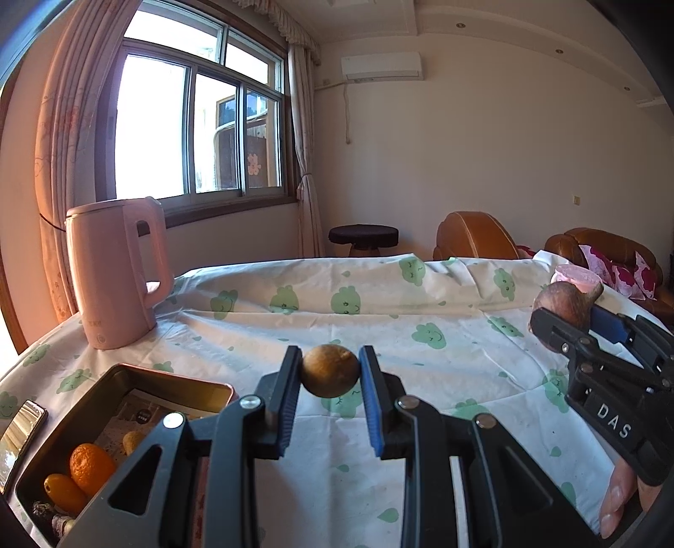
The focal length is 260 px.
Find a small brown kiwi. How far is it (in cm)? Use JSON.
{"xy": [331, 368], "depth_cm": 10.2}
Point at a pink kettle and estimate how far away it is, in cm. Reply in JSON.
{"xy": [116, 303], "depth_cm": 27.8}
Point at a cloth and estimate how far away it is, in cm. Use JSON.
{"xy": [445, 326], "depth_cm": 33.2}
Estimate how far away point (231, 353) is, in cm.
29.0
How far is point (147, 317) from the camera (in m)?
0.33
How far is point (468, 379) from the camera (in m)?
0.23
